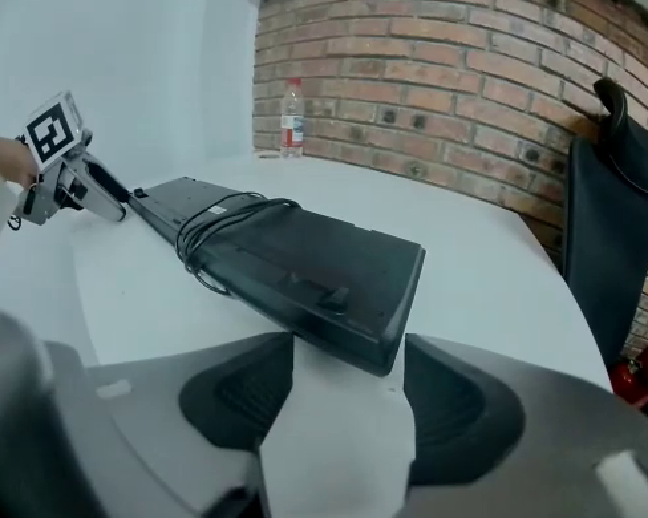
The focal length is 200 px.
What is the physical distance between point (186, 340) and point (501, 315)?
0.838 ft

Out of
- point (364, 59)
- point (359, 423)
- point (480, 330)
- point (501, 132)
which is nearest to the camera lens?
point (359, 423)

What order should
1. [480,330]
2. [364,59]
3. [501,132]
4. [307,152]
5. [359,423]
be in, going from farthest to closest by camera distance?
1. [307,152]
2. [364,59]
3. [501,132]
4. [480,330]
5. [359,423]

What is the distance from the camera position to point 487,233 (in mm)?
262

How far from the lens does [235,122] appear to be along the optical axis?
59.5 centimetres

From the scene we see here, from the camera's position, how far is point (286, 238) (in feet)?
0.445

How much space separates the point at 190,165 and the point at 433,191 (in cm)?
77.1

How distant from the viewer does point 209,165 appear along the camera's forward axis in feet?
1.579

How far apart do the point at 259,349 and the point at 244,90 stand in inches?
32.24

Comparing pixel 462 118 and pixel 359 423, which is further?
pixel 462 118

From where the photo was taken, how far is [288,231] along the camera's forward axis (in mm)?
141

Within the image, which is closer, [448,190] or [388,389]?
[388,389]

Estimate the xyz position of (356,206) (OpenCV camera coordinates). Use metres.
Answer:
(0.050, -0.082, 0.304)

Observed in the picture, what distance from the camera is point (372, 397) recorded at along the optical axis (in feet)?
0.338

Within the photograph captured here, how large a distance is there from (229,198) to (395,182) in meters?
0.383

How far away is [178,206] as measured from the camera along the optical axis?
16.8cm

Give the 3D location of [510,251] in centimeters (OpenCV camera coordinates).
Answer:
(27.2, -0.5, 22.3)

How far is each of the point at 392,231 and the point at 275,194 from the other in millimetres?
201

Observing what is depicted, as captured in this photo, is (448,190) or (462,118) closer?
(462,118)

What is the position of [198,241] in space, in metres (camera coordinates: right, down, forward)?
(-0.090, -0.011, 0.133)

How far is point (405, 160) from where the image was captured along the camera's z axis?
452mm

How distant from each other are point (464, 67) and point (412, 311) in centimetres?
53.2

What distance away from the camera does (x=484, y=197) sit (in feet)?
1.280
